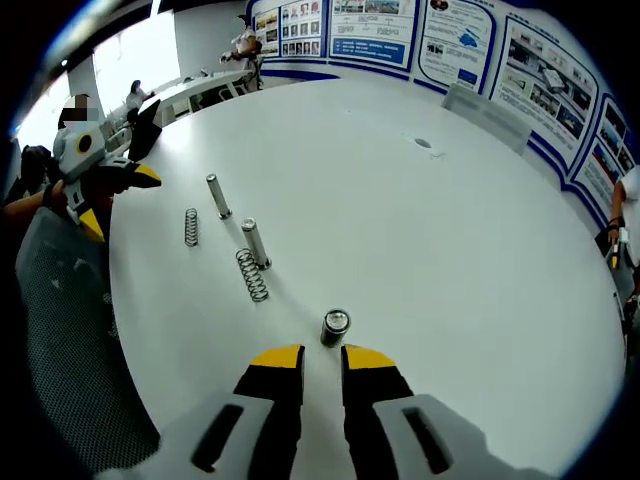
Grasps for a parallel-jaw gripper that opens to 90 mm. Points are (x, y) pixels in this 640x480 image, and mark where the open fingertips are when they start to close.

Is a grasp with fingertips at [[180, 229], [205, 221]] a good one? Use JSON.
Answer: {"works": true}

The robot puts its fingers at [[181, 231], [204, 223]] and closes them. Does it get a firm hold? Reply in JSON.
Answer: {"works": true}

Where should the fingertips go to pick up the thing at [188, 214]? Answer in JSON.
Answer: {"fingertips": [[179, 232], [205, 223]]}

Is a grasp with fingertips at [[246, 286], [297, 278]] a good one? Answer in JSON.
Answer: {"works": false, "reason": "misses"}

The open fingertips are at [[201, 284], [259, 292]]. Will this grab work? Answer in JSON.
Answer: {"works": false, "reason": "misses"}

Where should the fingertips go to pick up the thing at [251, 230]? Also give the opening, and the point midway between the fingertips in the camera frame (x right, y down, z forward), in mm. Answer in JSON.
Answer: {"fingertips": [[241, 245], [273, 247]], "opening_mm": 30, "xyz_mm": [-57, 0, 174]}

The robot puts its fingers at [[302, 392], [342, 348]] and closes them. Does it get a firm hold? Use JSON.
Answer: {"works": false, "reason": "finger_hits_object"}

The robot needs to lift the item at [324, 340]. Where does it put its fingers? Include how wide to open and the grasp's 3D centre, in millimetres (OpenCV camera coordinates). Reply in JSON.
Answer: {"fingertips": [[307, 322], [359, 340]], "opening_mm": 38, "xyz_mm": [7, 59, 136]}

